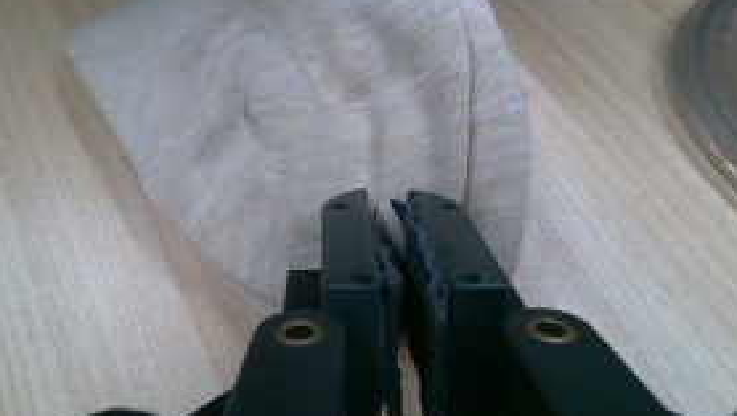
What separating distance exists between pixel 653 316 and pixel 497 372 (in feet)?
0.228

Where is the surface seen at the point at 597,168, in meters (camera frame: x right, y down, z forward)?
(0.052, -0.009, 0.134)

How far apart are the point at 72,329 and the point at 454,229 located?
0.084 m

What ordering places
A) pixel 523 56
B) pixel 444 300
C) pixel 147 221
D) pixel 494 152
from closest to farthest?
pixel 444 300 → pixel 494 152 → pixel 147 221 → pixel 523 56

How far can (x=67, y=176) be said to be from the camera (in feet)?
0.421

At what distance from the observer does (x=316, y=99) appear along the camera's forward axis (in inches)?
4.05

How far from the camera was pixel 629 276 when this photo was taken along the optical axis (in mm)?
124

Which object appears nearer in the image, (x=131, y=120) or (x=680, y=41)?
(x=131, y=120)

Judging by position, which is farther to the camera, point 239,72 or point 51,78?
point 51,78

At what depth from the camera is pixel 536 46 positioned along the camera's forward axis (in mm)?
147

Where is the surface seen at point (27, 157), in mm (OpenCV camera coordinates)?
(-80, -12, 130)

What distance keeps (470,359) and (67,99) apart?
0.390ft

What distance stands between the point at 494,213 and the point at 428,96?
0.075 ft

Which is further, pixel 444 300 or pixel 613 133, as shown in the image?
pixel 613 133

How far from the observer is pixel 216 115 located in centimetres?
10.3

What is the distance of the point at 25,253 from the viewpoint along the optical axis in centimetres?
12.1

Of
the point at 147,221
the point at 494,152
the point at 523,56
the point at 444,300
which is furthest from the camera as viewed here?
the point at 523,56

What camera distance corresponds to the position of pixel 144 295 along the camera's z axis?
0.118 m

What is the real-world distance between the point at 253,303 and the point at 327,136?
0.128ft

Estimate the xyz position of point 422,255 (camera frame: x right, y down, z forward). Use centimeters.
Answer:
(0.7, 0.6, 7.5)

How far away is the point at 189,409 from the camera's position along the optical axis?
0.110 metres

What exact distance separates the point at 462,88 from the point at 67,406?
0.312 feet

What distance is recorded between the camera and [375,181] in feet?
0.327
